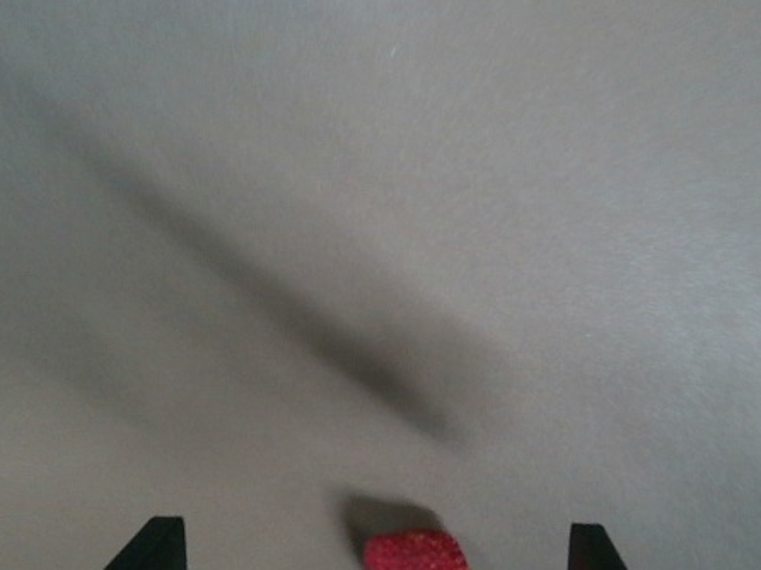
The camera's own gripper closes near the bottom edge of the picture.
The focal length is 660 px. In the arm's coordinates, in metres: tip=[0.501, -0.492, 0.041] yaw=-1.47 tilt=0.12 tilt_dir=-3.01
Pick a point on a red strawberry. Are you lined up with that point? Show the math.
Red strawberry: pixel (417, 569)
Going straight down, the gripper lands at: (386, 477)
Offset right in the picture ~ 0.009 m
Offset up in the picture ~ -0.026 m
Picture right, in the arm's axes = (cos(yaw), sin(yaw)) = (cos(-1.47), sin(-1.47)) = (0.101, -0.995)
Picture up, in the arm's axes = (-sin(yaw), cos(yaw)) = (0.995, 0.101)
Move = offset right * picture right + offset up * picture up = 0.009 * (0.101, -0.995) + (-0.026) * (0.995, 0.101) = (-0.025, -0.012) m
New position = tip + move = (0.501, -0.492) + (-0.025, -0.012) = (0.476, -0.504) m
Distance to move = sqrt((-0.025)**2 + (-0.012)**2) = 0.028 m
Lined up (within 0.02 m)? 0.028 >= 0.02, so no
